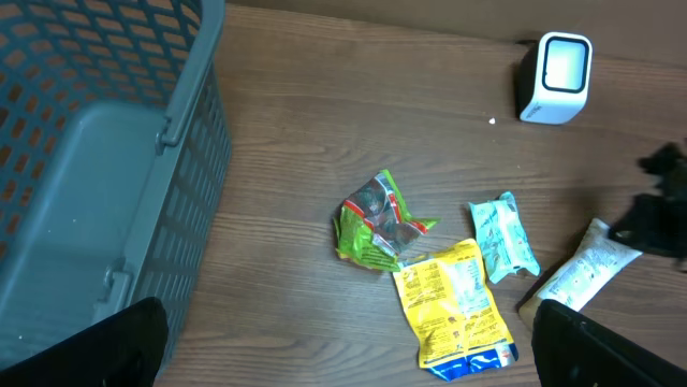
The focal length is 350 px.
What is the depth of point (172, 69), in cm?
41.1
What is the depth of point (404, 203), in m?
0.528
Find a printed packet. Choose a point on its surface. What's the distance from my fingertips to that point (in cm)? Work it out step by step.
Where the fingertips would meet: pixel (342, 318), depth ≈ 9.5 cm
Printed packet: pixel (378, 227), depth ≈ 47.5 cm
Ahead = object depth − fingertip depth = 47.5 − 9.5 = 38.0 cm
Right of the fingertips ≈ 4.6 cm
Down from the fingertips ≈ 1.1 cm
Straight-line distance = √(ahead² + right² + down²) = √(38.0² + 4.6² + 1.1²) = 38.3 cm
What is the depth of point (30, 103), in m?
0.420
